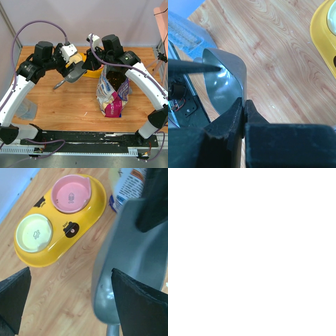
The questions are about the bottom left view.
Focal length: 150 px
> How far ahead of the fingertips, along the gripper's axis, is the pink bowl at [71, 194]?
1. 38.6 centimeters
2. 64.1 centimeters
1
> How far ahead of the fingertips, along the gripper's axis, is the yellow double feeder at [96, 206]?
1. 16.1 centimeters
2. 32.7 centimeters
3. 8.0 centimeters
2
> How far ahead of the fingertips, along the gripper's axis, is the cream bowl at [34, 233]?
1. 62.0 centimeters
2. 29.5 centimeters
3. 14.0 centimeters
2
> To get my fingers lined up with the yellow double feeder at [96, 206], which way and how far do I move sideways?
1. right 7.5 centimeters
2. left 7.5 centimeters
1
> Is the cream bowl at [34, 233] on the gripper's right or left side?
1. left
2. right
1
